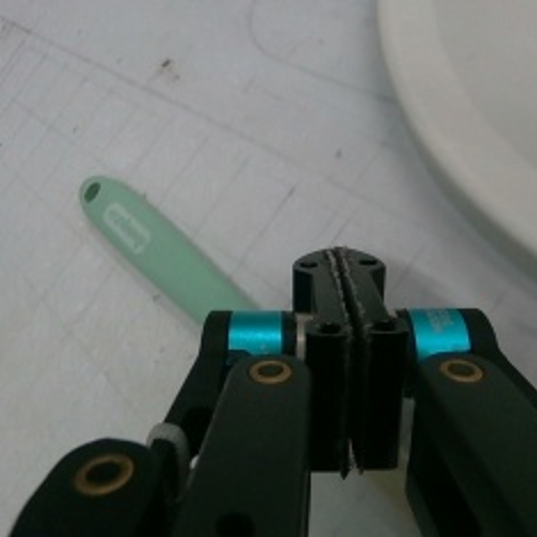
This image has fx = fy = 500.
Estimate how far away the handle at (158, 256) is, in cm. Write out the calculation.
Physical size ~ 1.5 cm
Endpoints: (143, 272), (181, 233)
Apparent size = sqrt((181 - 143)**2 + (272 - 233)**2) = 54 px
Distance from the camera = focal length * physical size / apparent size = 500 * 1.5 / 54 = 13.9 cm
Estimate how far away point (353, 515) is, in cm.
9.6
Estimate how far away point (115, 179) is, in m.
0.166
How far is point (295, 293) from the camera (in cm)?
9.8
